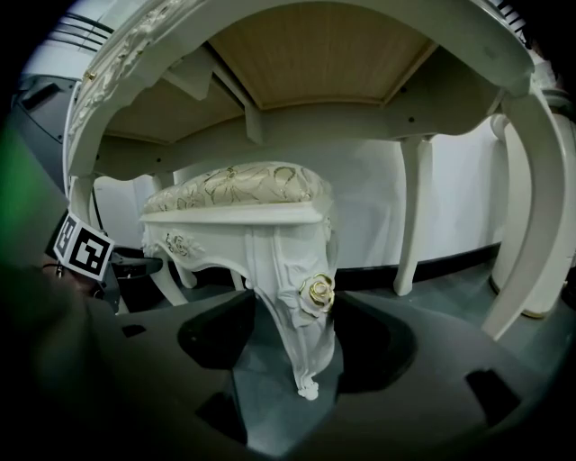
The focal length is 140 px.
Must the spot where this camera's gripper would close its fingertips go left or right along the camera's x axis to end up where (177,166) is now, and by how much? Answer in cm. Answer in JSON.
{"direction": "left", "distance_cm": 41.2}

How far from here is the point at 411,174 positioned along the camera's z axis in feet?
0.979

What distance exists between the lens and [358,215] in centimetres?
43.4

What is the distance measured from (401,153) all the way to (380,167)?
9.9cm

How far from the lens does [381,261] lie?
0.468 meters

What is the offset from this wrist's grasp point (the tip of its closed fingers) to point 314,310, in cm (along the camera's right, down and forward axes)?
(2.1, -0.1, -3.0)

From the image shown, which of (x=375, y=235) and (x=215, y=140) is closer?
(x=215, y=140)

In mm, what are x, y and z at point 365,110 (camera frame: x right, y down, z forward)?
(188, -295, 253)

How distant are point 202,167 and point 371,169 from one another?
58.0 cm

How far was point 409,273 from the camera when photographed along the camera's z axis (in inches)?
14.18

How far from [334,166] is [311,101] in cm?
20.0

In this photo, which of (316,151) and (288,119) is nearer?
(288,119)

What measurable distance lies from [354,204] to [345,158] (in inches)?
6.07

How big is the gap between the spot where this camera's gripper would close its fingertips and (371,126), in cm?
41.3

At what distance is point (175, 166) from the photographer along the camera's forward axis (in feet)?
1.279

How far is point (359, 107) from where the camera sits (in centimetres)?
25.3

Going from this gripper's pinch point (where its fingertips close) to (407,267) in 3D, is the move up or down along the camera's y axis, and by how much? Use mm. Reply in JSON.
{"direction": "down", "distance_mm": 81}

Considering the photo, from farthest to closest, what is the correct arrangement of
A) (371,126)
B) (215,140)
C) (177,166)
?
(177,166) > (215,140) > (371,126)

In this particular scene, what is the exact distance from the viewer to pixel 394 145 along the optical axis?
1.123ft

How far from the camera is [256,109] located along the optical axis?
10.35 inches

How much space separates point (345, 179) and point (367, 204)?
115 millimetres

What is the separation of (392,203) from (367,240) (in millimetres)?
160

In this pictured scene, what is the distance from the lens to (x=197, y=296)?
498 mm

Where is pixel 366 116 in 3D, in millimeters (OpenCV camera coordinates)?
(191, -280, 261)

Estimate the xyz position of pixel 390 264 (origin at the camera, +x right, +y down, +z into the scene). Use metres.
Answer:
(0.396, 0.148, 0.464)

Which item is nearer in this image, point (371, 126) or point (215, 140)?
point (371, 126)

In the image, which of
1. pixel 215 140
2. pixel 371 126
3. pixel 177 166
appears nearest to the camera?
pixel 371 126
